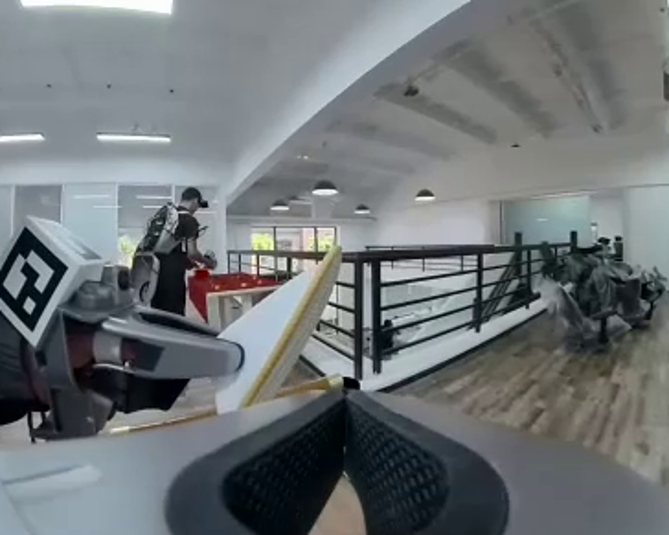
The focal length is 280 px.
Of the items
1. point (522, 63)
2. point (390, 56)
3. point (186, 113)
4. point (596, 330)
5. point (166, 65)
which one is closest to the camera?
point (390, 56)

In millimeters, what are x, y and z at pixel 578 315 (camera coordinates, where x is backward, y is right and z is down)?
(-2062, 2264, 471)

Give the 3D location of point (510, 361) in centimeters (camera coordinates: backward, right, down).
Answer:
(-215.0, 154.7, 84.8)

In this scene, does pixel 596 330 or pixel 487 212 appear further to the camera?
pixel 487 212

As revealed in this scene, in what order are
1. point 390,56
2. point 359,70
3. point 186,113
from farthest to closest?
point 186,113 > point 359,70 > point 390,56

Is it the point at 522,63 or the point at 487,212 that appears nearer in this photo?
the point at 522,63

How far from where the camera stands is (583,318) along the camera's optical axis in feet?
6.734

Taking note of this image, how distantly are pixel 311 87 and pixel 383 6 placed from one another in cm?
99.8

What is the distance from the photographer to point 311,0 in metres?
2.093

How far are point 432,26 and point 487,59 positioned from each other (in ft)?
9.167

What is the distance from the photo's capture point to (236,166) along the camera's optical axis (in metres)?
4.872

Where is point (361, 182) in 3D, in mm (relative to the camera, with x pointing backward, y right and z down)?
(-6031, 591, -1899)

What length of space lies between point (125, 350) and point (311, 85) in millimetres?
2634

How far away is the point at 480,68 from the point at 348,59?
266.9 cm

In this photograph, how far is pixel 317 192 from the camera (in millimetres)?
5368

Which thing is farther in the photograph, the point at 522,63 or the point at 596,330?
the point at 522,63

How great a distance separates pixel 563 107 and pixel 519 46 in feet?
6.843

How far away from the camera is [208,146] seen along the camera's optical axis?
521.2 cm

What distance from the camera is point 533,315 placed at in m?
3.221

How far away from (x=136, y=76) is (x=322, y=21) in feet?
10.804

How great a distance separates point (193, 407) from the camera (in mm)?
1697

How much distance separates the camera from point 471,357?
2.345 metres

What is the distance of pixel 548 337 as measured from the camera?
2.531 meters
